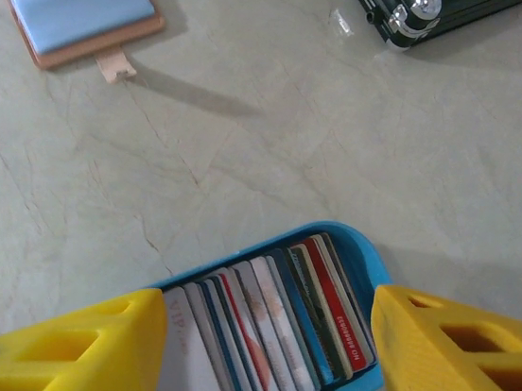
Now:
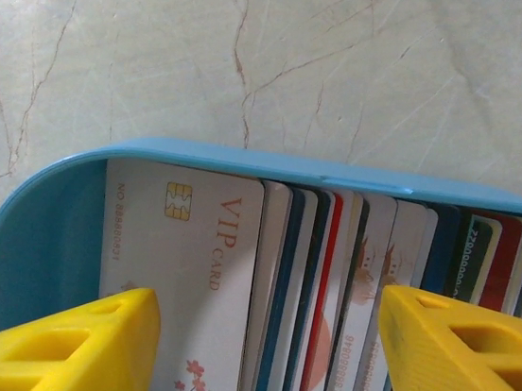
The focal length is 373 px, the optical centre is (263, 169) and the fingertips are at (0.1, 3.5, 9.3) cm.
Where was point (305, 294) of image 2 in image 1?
[233, 330]
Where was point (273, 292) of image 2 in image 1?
[217, 339]
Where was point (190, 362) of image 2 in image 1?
out of view
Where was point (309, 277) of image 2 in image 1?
[230, 320]
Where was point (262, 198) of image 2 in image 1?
[185, 294]
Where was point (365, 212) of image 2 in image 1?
[238, 274]
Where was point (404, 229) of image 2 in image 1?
[260, 272]
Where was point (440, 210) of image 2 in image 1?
[271, 253]
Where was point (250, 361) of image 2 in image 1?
[225, 383]
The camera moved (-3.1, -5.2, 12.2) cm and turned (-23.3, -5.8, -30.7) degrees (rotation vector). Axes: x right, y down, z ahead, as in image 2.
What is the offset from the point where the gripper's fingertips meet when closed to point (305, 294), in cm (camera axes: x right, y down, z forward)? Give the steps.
Same point in image 1: (233, 330)
Lens distortion: small
With the camera's turn undone = (233, 330) rotated by (23.3, 5.8, 30.7) degrees = (237, 151)
Shift in y = 151 - 294 = -143 px
Pixels from centre = 151 - 169 = -18 px
Depth = (focal length × move down - pixels from centre × move ahead) / shift = (373 × (-5.2) - (-18) × 12.2) / (-143) = (-1939.6 - (-219.6)) / (-143) = -1720 / (-143) = 12.0 cm
Right of the camera = (x - centre x) × depth / focal length = (305 - 263) × 12.0 / 373 = 1.4 cm
Down from the camera = (y - centre y) × depth / focal length = (294 - 169) × 12.0 / 373 = 4.0 cm
From the fingertips = (right, down, depth) - fingertips = (1.4, 4.0, 12.0) - (0.1, 3.5, 9.3) = (1.3, 0.5, 2.7) cm
If I closed now, would that point be between the fingertips? no
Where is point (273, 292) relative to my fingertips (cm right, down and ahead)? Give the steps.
Same point in image 1: (217, 339)
Lens distortion: small
With the camera's turn undone = (217, 339) rotated by (23.3, 5.8, 30.7) degrees = (221, 150)
Shift in y = 150 - 292 = -142 px
Pixels from centre = 150 - 169 = -19 px
Depth = (focal length × move down - pixels from centre × move ahead) / shift = (373 × (-5.2) - (-19) × 12.2) / (-142) = (-1939.6 - (-231.8)) / (-142) = -1707.8 / (-142) = 12.0 cm
Right of the camera = (x - centre x) × depth / focal length = (273 - 263) × 12.0 / 373 = 0.3 cm
Down from the camera = (y - centre y) × depth / focal length = (292 - 169) × 12.0 / 373 = 4.0 cm
From the fingertips = (right, down, depth) - fingertips = (0.3, 4.0, 12.0) - (0.1, 3.5, 9.3) = (0.2, 0.5, 2.7) cm
If I closed now, would that point be between the fingertips? no
